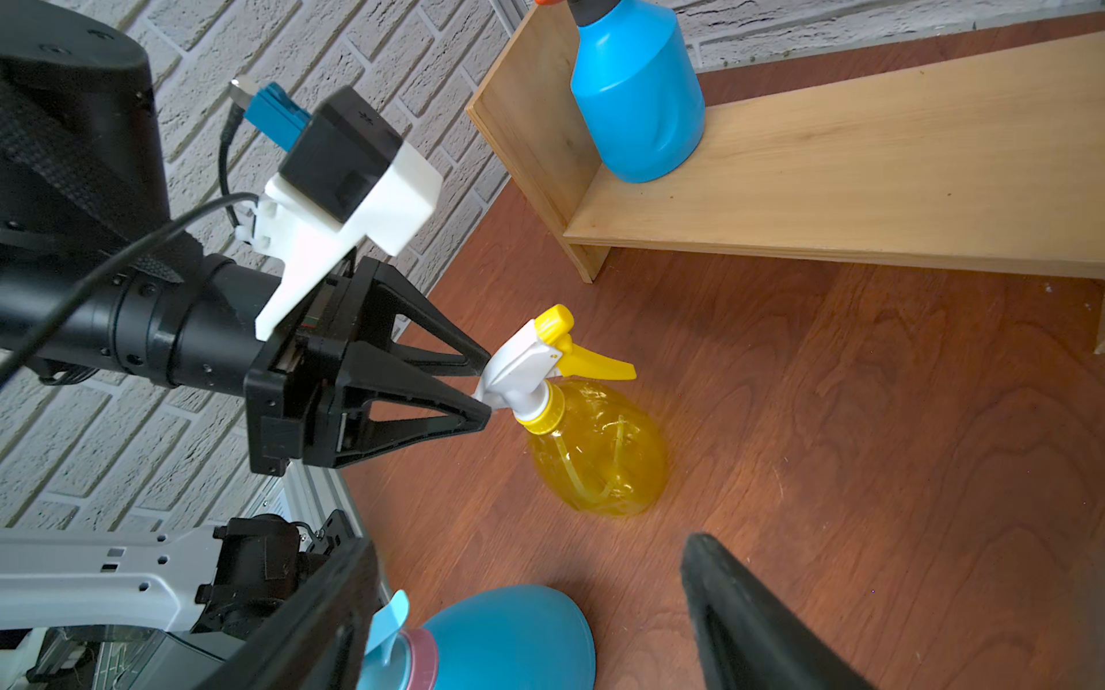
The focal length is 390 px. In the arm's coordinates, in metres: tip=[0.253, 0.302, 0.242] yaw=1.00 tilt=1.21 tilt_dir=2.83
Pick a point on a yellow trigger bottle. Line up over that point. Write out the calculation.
Yellow trigger bottle: at (596, 444)
Where the gripper would land: (734, 628)
Offset right in the image ≈ -0.041 m
Offset up in the image ≈ 0.089 m
Image right, in the arm's axes = (cos(yaw), sin(yaw)) = (cos(1.00), sin(1.00)) = (0.540, 0.841)
Image up, in the arm's axes = (-sin(yaw), cos(yaw)) = (-0.841, 0.540)
Move = offset right × image right + offset up × image up = -0.041 × (0.540, 0.841) + 0.089 × (-0.841, 0.540) = (-0.097, 0.014) m
New position = tip + move = (0.253, 0.302) + (-0.097, 0.014) = (0.156, 0.316) m
Distance to move = √((-0.097)² + 0.014²) = 0.098 m
Lined up to begin with (within 0.02 m)? 0.098 ≥ 0.02, so no
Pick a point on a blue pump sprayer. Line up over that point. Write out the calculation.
Blue pump sprayer: at (635, 82)
Where the gripper would land: (734, 628)
Offset right in the image ≈ 0.054 m, ignoring height (the point only appears left of the landing spot because of the viewpoint)
Offset up in the image ≈ 0.308 m
Image right, in the arm's axes = (cos(yaw), sin(yaw)) = (cos(1.00), sin(1.00)) = (0.540, 0.841)
Image up, in the arm's axes = (-sin(yaw), cos(yaw)) = (-0.841, 0.540)
Move = offset right × image right + offset up × image up = 0.054 × (0.540, 0.841) + 0.308 × (-0.841, 0.540) = (-0.230, 0.212) m
New position = tip + move = (0.253, 0.302) + (-0.230, 0.212) = (0.023, 0.514) m
Distance to move = √((-0.230)² + 0.212²) = 0.313 m
Lined up to begin with (within 0.02 m)? 0.313 ≥ 0.02, so no
